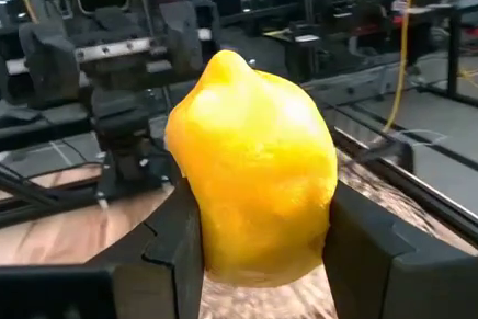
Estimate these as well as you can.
Would the yellow lemon go between two walls 2 centimeters apart? Reply YES or NO. NO.
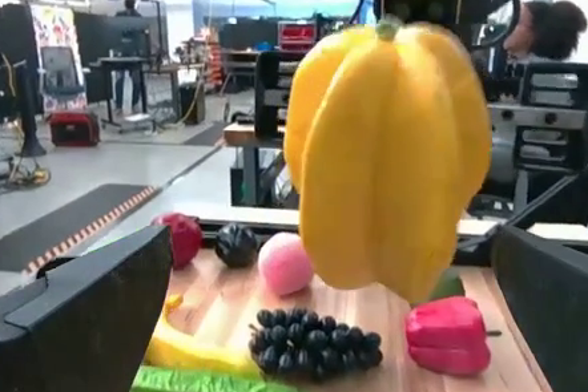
Would the fruit go between two walls 3 centimeters apart? Reply YES or NO. NO.
